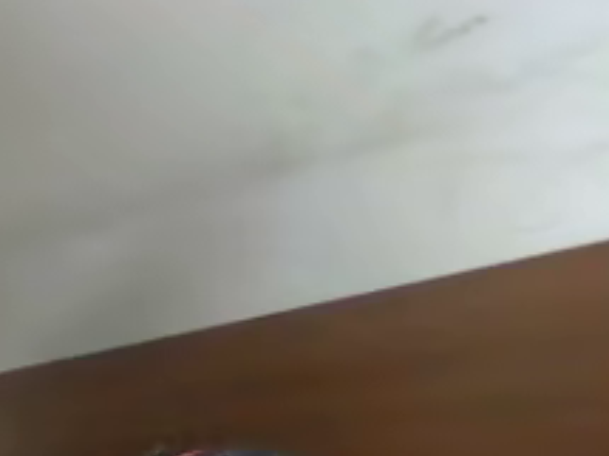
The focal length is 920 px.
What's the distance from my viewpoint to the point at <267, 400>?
Roughly 0.593 metres from the viewpoint.

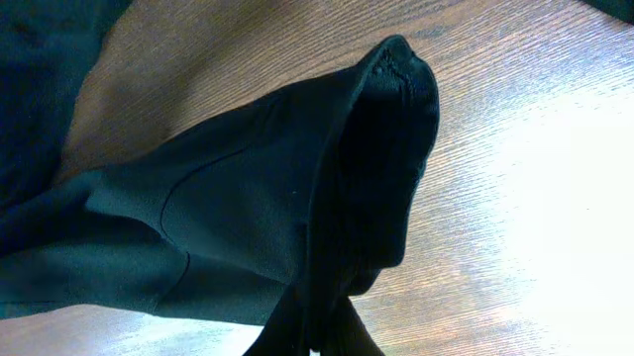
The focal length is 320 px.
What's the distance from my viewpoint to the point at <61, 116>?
Roughly 0.306 metres from the viewpoint.

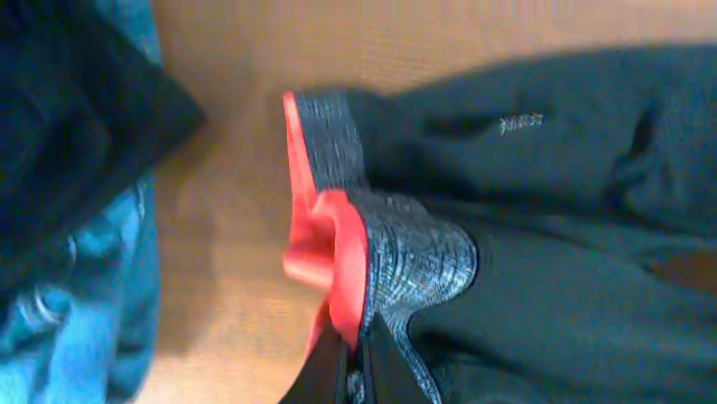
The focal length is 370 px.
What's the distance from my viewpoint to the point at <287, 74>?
Roughly 0.293 metres from the viewpoint.

